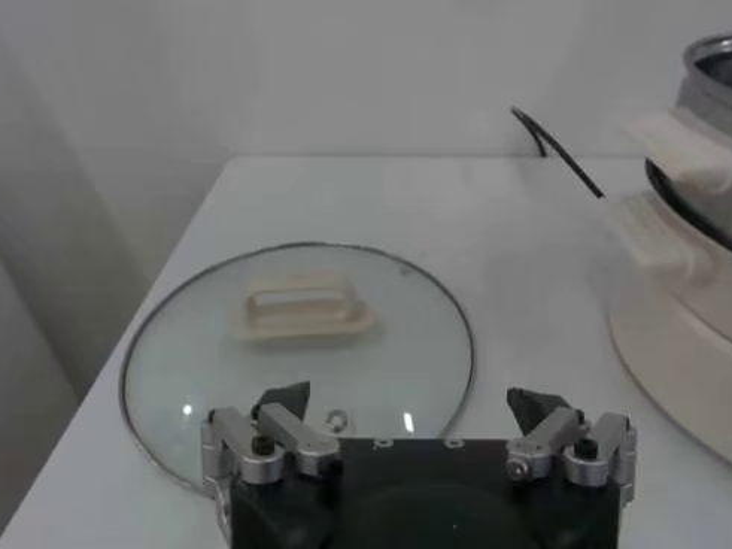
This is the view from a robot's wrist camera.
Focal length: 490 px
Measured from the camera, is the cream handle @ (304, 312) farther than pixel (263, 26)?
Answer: no
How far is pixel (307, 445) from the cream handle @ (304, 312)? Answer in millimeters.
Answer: 240
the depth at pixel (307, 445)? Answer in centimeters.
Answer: 14.7
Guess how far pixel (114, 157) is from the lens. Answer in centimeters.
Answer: 69.5
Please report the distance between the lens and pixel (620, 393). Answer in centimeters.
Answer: 37.1
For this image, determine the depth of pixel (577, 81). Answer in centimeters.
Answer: 62.9
